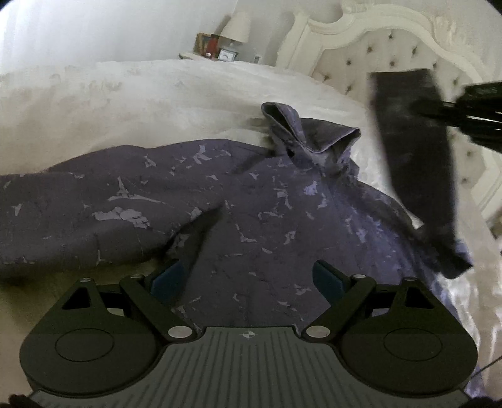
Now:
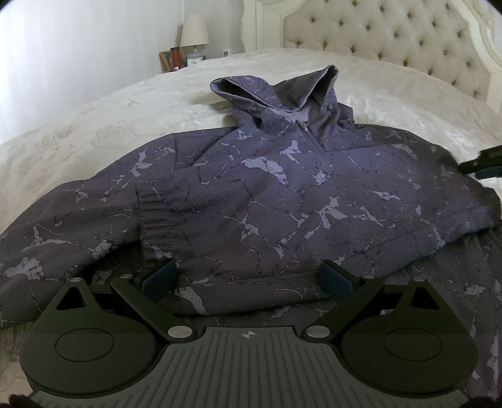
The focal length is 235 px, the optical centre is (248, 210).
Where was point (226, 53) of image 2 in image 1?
[257, 59]
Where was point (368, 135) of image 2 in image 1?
[364, 194]
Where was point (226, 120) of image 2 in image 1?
[264, 141]
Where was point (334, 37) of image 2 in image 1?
[360, 85]
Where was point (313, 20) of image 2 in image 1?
[348, 63]
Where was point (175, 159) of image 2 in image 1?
[232, 162]
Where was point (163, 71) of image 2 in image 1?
[194, 51]
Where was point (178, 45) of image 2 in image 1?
[219, 33]
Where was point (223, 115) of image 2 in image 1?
[262, 134]
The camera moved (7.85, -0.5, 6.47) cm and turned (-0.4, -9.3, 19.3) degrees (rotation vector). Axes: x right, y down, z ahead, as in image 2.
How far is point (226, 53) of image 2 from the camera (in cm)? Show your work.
Match in image 1: (257, 59)
Lens distortion: too large to triangulate
Depth by eye ≈ 132.6 cm
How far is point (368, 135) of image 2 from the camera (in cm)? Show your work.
Match in image 1: (364, 194)
Lens distortion: too large to triangulate
Depth by eye ≈ 28.1 cm
